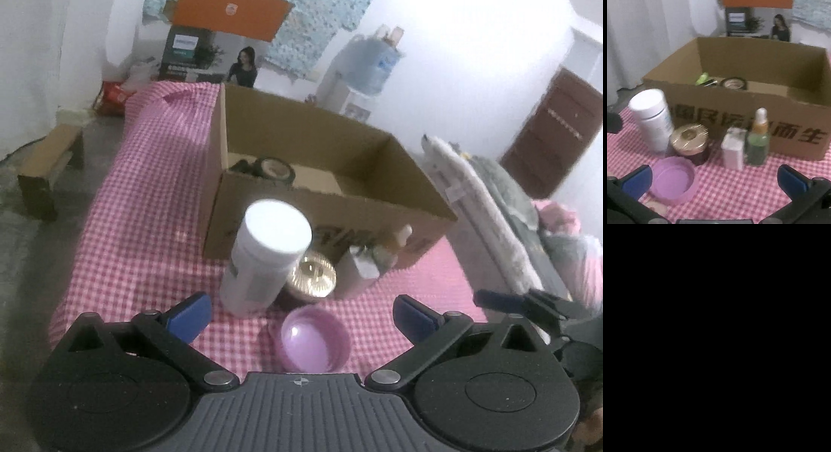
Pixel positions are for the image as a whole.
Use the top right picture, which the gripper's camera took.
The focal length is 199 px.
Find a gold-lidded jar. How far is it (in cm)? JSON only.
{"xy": [689, 141], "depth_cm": 29.0}
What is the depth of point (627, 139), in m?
0.359
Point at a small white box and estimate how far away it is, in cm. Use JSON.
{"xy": [733, 151], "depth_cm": 27.0}
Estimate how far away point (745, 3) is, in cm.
101.6
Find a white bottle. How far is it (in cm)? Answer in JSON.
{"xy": [651, 119], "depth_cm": 26.2}
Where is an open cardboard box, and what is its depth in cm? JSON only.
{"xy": [795, 125], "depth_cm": 25.8}
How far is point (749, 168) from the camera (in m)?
0.294
